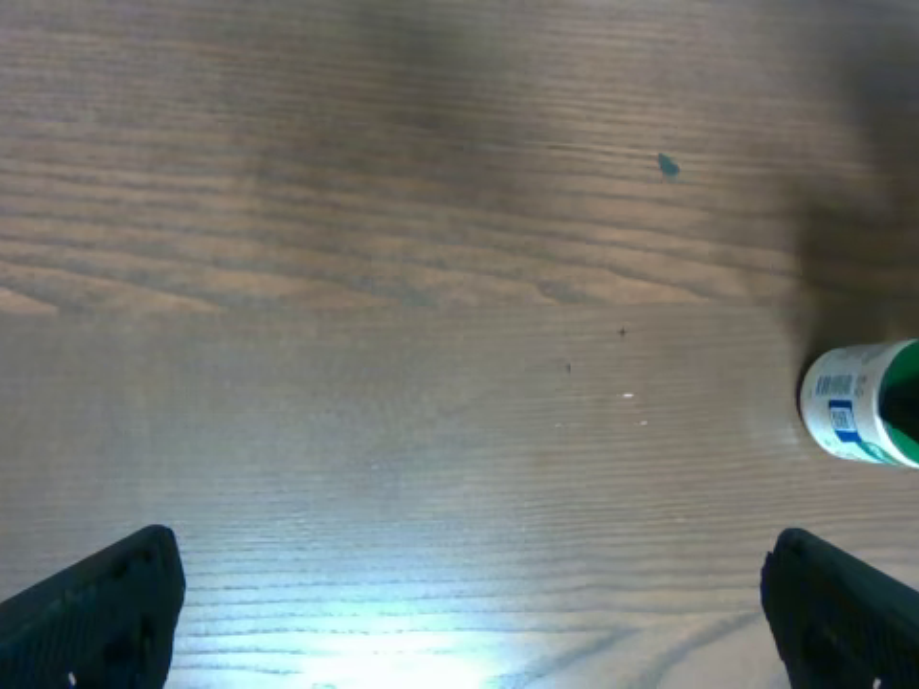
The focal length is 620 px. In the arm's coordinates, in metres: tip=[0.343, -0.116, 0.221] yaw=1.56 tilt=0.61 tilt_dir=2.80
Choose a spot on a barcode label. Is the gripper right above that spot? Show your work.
Barcode label: pixel (835, 383)
Going straight down, the gripper lands at: (367, 463)
Gap right in the image ≈ 0.252 m
Gap up in the image ≈ 0.044 m
Image right, in the arm's axes = (cos(yaw), sin(yaw)) = (cos(1.56), sin(1.56)) = (0.011, 1.000)
Image up, in the arm's axes = (-sin(yaw), cos(yaw)) = (-1.000, 0.011)
Move = gap right × image right + gap up × image up = 0.252 × (0.011, 1.000) + 0.044 × (-1.000, 0.011) = (-0.041, 0.252) m
Target = tip + move = (0.343, -0.116) + (-0.041, 0.252) = (0.302, 0.136) m
Length of the move = √((-0.041)² + 0.252²) = 0.255 m
Lined up (within 0.02 m)? 0.255 ≥ 0.02, so no
